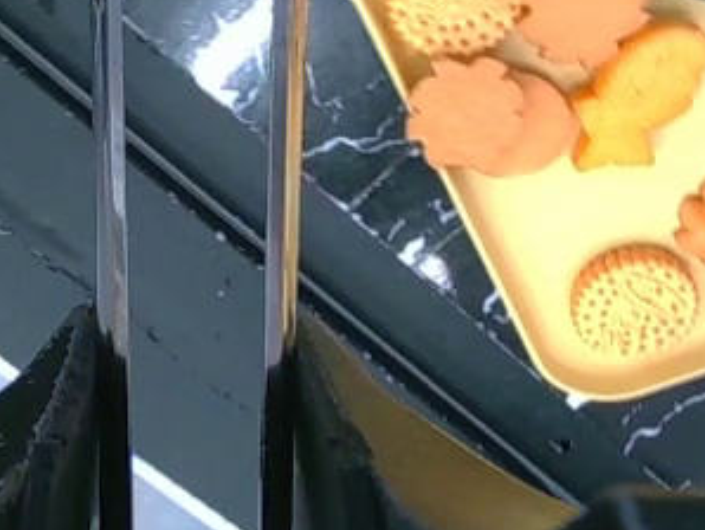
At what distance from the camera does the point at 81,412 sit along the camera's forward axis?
97 mm

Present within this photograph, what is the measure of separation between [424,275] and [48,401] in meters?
0.306

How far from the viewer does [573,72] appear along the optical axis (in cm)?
34.7

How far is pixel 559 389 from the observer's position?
0.427 m

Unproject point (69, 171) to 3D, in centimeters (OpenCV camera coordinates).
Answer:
(-11.5, -3.8, 36.6)

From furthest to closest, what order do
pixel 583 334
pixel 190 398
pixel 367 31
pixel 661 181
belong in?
1. pixel 190 398
2. pixel 583 334
3. pixel 661 181
4. pixel 367 31

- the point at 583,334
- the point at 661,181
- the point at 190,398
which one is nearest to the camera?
the point at 661,181

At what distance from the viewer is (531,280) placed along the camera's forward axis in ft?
1.295

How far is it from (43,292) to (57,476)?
33.1cm

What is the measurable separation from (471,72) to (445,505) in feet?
0.889

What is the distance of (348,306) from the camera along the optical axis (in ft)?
1.358

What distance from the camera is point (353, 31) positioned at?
34.2 centimetres

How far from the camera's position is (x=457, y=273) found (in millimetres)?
396

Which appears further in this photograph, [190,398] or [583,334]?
[190,398]

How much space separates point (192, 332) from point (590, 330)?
16.6 cm

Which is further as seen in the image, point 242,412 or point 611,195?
point 242,412

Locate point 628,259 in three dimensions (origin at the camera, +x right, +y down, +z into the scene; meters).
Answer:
(0.106, -0.003, 0.382)

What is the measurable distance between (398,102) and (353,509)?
29.7 cm

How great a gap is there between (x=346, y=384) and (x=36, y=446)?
36 millimetres

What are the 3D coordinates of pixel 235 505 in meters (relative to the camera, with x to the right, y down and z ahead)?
(-0.058, 0.117, 0.457)

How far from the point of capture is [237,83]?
351 millimetres

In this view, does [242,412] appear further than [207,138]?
Yes

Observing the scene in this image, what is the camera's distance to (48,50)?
0.357 m
